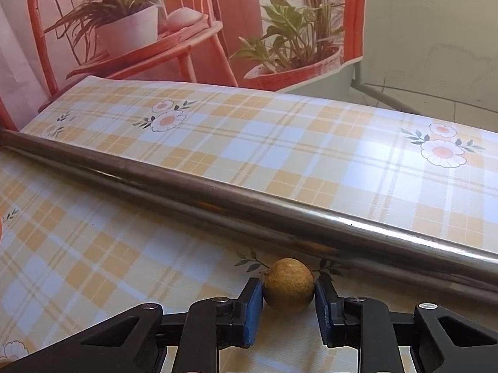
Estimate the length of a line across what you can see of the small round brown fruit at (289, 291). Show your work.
Real span ≈ 2.5 cm
Edge pixels: (289, 257), (289, 312)
Span in pixels = 312 - 257 = 55 px
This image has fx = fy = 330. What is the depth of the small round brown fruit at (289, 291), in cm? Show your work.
Distance from the camera = focal length · real span / span in pixels = 330 · 2.5 / 55 = 15.0 cm
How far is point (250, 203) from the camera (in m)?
0.188
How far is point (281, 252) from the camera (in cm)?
19.6
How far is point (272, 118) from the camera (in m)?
0.297
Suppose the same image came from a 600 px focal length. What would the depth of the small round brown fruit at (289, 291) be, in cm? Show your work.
Distance from the camera = focal length · real span / span in pixels = 600 · 2.5 / 55 = 27.3 cm
